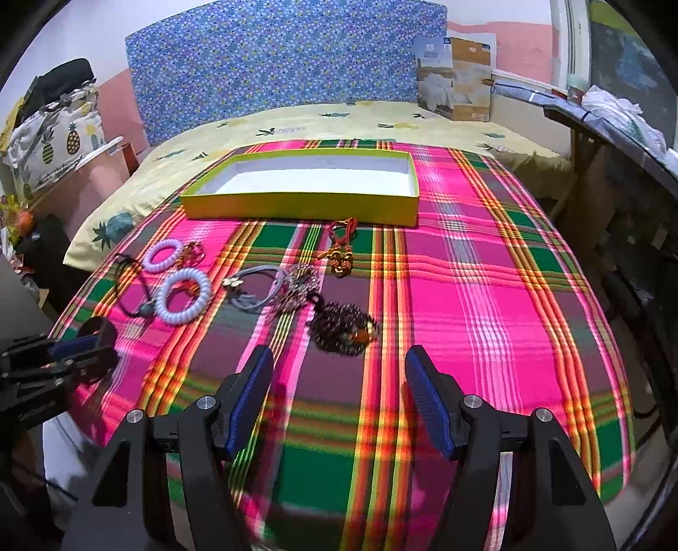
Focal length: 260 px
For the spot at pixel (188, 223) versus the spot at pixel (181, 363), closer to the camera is the spot at pixel (181, 363).
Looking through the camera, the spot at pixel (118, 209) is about 52.4 cm away.
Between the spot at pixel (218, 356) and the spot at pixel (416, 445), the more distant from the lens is the spot at pixel (218, 356).
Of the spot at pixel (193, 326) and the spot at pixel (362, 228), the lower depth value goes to the spot at pixel (193, 326).
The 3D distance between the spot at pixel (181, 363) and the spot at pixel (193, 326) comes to 3.2 cm.
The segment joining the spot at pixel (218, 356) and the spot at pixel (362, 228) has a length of 17.2 cm.
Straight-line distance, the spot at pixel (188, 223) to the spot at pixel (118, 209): 52.0 cm.
